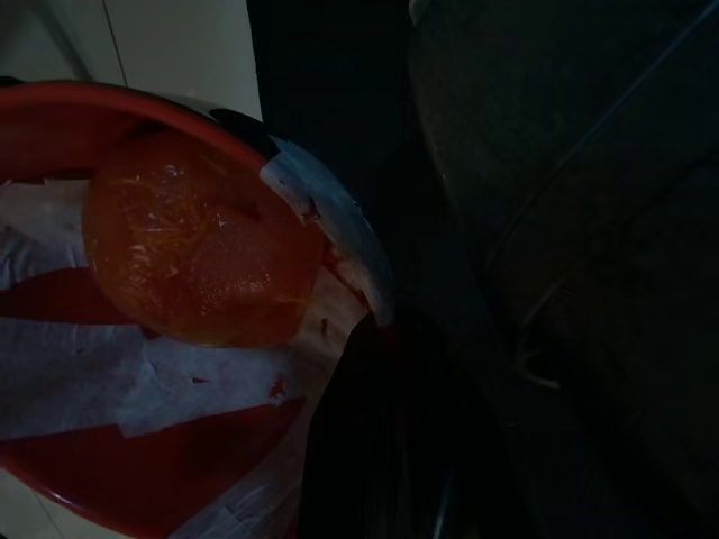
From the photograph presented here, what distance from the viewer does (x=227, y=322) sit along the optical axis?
129 millimetres

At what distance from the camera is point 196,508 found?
13.6 centimetres

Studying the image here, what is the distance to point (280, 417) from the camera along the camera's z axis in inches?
5.79

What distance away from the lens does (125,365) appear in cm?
14.8

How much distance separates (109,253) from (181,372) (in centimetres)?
4.8

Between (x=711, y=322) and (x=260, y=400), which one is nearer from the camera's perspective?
(x=711, y=322)

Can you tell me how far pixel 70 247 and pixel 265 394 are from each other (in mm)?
75

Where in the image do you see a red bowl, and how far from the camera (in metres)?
[67,450], 0.134 metres

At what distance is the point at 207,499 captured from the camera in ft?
0.452

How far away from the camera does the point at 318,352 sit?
0.135 meters

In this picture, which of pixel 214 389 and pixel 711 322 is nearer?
pixel 711 322

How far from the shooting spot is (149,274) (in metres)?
0.124

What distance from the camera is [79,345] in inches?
5.65

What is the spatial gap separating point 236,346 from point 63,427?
2.33 inches

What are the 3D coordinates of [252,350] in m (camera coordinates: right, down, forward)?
(-0.035, 0.026, 0.146)

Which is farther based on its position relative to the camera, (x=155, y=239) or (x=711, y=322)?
(x=155, y=239)

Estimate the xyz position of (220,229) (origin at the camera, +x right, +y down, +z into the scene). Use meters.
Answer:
(-0.037, -0.011, 0.118)
